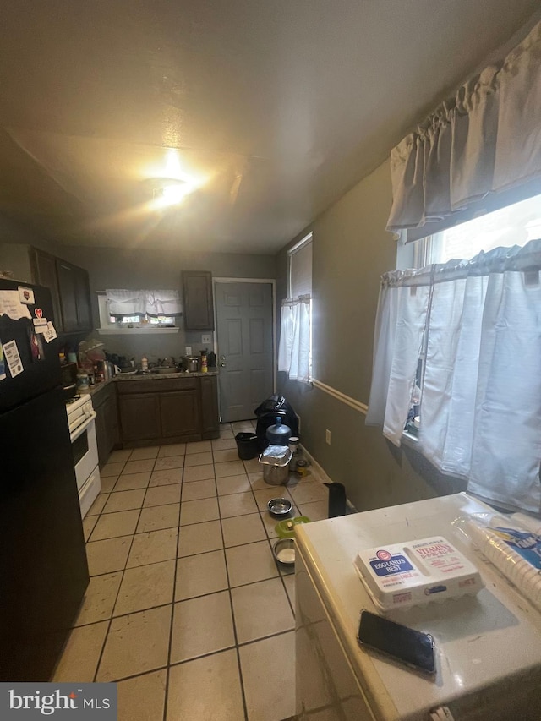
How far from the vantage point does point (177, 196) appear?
2.07 meters

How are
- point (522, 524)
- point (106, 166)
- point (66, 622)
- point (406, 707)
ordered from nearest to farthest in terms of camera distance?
1. point (406, 707)
2. point (522, 524)
3. point (66, 622)
4. point (106, 166)

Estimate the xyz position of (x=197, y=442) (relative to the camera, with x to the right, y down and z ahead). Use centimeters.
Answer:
(-91, 102, 351)

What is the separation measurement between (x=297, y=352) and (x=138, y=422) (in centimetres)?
202

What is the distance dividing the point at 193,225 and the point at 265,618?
300cm

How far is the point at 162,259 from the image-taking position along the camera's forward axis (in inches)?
145

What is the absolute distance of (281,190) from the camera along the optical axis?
201cm

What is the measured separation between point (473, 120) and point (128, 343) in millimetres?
3771

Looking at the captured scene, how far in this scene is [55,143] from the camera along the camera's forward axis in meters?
1.45

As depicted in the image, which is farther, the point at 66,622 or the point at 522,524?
the point at 66,622

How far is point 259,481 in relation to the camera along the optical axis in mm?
2664

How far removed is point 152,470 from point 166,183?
2548 mm

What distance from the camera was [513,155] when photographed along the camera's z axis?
2.90 ft

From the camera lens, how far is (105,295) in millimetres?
3598

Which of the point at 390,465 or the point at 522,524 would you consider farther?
the point at 390,465

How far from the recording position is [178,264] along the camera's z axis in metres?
3.74

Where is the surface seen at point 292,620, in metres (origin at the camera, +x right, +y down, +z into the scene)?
(0.11, 1.32, 1.43)

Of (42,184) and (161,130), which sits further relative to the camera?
(42,184)

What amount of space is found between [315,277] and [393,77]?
1588 mm

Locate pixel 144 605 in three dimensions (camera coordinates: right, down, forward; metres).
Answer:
(-0.67, 1.32, 1.52)

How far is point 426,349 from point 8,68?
1.96 meters

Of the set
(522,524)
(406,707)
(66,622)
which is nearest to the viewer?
(406,707)

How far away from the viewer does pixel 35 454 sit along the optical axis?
112cm
